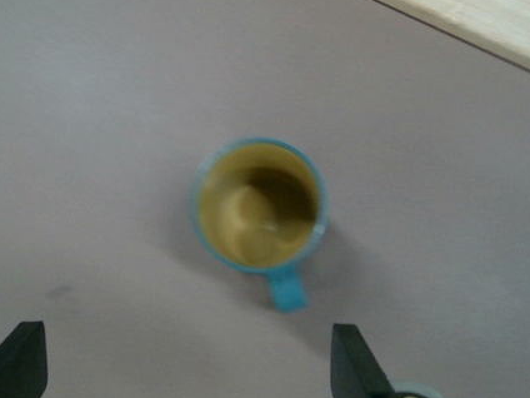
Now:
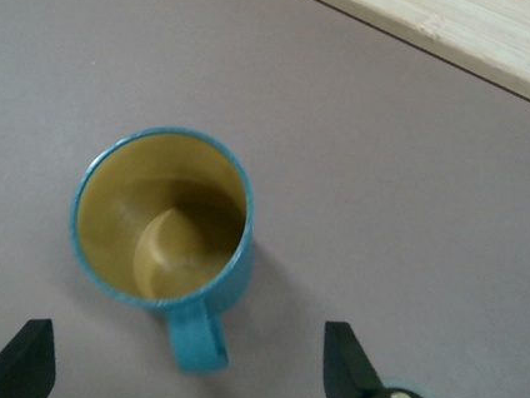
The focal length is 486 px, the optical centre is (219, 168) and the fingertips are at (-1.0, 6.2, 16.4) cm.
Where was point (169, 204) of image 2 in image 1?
[245, 183]
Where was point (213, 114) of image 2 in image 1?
[272, 101]
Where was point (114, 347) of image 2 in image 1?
[215, 295]
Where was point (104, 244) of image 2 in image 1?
[208, 223]
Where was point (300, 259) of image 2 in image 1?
[352, 220]
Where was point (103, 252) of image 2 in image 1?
[209, 229]
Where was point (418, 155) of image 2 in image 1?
[445, 129]
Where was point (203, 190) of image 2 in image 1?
[273, 172]
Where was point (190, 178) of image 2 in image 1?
[265, 165]
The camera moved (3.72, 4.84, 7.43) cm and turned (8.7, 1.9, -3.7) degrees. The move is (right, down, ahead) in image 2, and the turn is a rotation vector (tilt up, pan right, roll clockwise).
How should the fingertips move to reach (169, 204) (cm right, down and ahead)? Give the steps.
Same point in image 1: (245, 183)
Lens distortion: small
Corrected for the turn = (245, 183) rotated by (-8.7, -1.9, 3.7) degrees = (226, 259)
Parallax in x = 226 - 169 = 57 px
Pixels from centre = 226 - 219 = 7 px
Depth = (focal length * move right - pixels from centre * move ahead) / parallax = (486 * 3.72 - 7 * 7.43) / 57 = (1807.92 - 52.01) / 57 = 1755.91 / 57 = 30.8 cm
Right of the camera = (x - centre x) * depth / focal length = (169 - 219) * 30.8 / 486 = -3.2 cm
Down from the camera = (y - centre y) * depth / focal length = (204 - 168) * 30.8 / 486 = 2.3 cm
From the fingertips = (right, down, depth) - fingertips = (-3.2, 2.3, 30.8) - (-1.0, 6.2, 16.4) = (-2.2, -3.9, 14.4) cm
Is that point where the fingertips would close? no
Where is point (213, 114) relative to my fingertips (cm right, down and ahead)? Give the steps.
Same point in image 1: (272, 101)
Lens distortion: small
Corrected for the turn = (272, 101) rotated by (-8.7, -1.9, 3.7) degrees = (257, 178)
Parallax in y = 178 - 114 = 64 px
Pixels from centre = 178 - 168 = 10 px
Depth = (focal length * move down - pixels from centre * move ahead) / parallax = (486 * 4.84 - 10 * 7.43) / 64 = (2352.24 - 74.3) / 64 = 2277.94 / 64 = 35.6 cm
Right of the camera = (x - centre x) * depth / focal length = (213 - 219) * 35.6 / 486 = -0.4 cm
Down from the camera = (y - centre y) * depth / focal length = (114 - 168) * 35.6 / 486 = -4.0 cm
From the fingertips = (right, down, depth) - fingertips = (-0.4, -4.0, 35.6) - (-1.0, 6.2, 16.4) = (0.6, -10.2, 19.2) cm
Is that point where the fingertips would close? no
